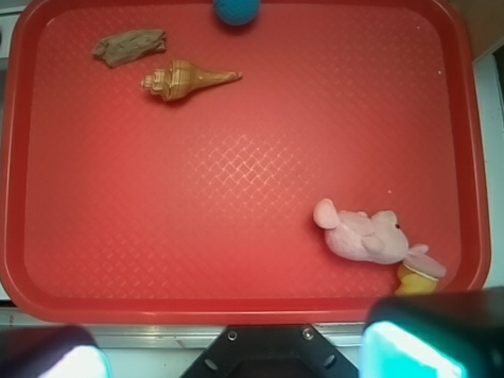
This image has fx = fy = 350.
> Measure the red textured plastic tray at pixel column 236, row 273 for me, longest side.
43.7 centimetres.
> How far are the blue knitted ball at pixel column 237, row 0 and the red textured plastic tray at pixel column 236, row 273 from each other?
24.5 centimetres.
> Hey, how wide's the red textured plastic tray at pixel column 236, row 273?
27.2 centimetres.
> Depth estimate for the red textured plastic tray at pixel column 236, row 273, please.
31.0 centimetres.
